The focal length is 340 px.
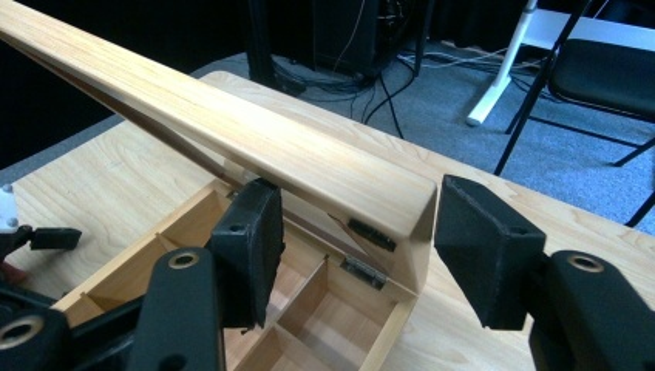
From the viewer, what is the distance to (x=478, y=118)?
1454mm

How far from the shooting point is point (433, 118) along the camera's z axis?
1522 millimetres

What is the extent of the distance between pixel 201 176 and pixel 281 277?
0.635 feet

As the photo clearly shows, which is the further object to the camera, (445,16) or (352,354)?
(445,16)

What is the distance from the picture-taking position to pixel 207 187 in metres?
0.339

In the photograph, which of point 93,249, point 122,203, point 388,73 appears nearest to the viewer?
point 93,249

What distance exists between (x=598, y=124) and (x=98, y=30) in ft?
6.876

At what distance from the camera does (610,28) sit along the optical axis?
1291mm

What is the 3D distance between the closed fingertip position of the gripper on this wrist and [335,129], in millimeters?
423

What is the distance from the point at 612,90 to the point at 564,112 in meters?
0.726

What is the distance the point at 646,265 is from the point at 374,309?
30.9cm

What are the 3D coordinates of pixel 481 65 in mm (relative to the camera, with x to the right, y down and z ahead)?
(843, -651, 1824)

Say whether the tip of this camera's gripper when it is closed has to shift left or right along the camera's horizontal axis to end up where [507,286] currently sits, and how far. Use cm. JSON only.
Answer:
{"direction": "right", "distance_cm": 3.0}

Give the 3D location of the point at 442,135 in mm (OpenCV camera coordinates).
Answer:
(498, -214, 1444)

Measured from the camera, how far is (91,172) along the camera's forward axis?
461 millimetres

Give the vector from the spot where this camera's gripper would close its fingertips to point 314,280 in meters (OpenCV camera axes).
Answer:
(-0.019, 0.074, 0.170)

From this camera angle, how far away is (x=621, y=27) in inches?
50.99

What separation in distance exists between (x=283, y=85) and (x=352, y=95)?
350mm

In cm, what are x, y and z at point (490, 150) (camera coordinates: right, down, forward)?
(67.2, -14.1, 137.4)

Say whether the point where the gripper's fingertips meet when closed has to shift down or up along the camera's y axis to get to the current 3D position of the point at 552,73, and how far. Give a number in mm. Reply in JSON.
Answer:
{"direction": "up", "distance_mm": 331}

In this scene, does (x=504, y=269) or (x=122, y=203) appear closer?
(x=504, y=269)

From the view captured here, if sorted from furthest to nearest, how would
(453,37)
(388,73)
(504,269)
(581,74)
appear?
(453,37)
(388,73)
(581,74)
(504,269)

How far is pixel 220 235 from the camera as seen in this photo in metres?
0.070

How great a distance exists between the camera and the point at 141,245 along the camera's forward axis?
29.3cm

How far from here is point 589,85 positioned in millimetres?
915

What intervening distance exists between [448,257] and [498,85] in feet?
5.733

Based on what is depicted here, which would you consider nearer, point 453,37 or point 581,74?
point 581,74
